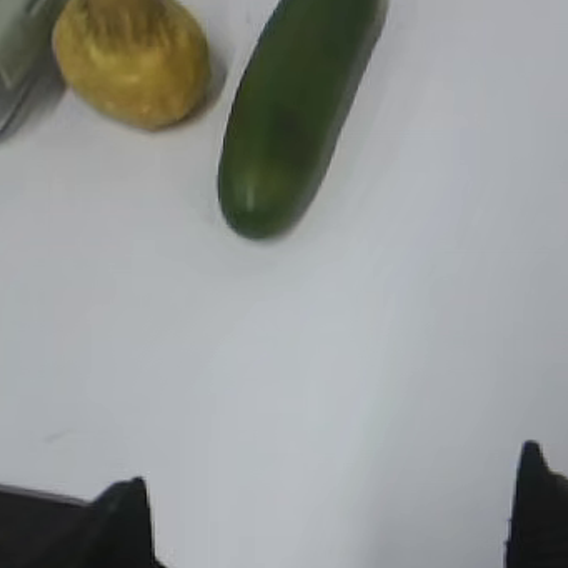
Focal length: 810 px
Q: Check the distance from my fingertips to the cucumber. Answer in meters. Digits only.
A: 0.308
